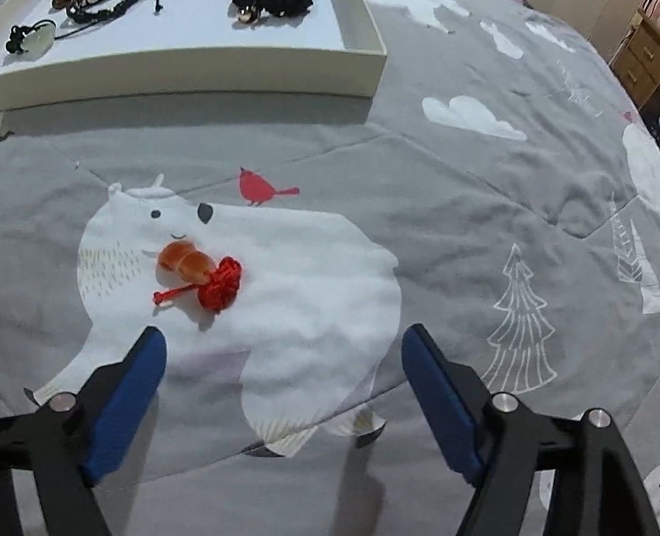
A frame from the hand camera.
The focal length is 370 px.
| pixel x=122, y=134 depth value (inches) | 6.6 |
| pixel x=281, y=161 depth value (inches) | 7.0 |
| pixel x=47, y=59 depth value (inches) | 7.3 |
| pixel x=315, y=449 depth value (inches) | 5.1 |
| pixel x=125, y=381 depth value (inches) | 3.2 |
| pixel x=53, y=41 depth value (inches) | 7.4 |
